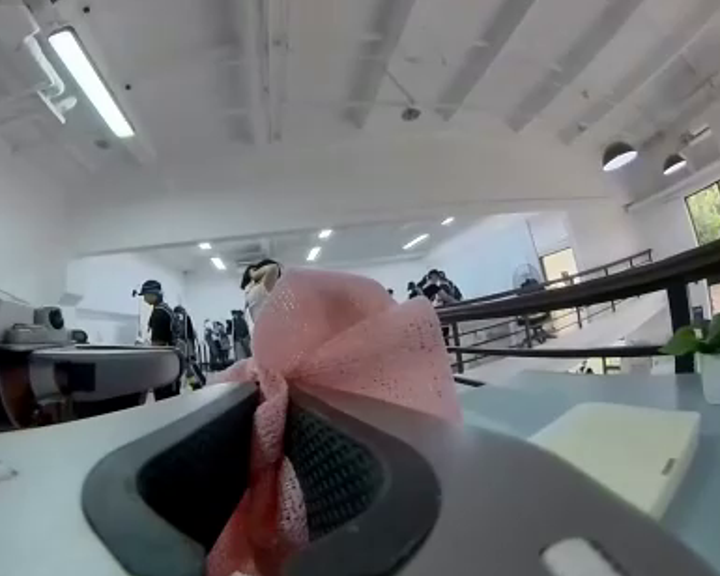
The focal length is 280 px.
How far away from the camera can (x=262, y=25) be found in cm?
162.1

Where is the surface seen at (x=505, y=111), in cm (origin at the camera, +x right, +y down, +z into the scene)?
(267.9, -283.0, 430.2)

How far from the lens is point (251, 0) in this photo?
54.06 inches

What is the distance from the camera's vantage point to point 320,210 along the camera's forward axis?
3.481m

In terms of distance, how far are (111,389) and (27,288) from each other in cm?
357.8

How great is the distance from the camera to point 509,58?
122.27 inches

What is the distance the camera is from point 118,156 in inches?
94.47

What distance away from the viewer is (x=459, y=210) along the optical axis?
4336mm

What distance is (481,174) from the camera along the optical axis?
14.591 ft

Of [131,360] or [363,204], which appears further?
[363,204]

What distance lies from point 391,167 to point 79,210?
4.400 m

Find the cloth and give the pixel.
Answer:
[345,345]

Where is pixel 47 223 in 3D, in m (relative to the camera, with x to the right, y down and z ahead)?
(-3.542, -0.622, 1.910)

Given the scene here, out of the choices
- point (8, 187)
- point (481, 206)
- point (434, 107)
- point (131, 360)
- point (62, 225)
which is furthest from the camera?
point (481, 206)

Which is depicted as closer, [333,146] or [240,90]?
[240,90]

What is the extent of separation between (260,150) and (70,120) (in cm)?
235.4

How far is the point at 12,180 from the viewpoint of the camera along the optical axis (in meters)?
1.321

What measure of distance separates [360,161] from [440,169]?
130.3 cm
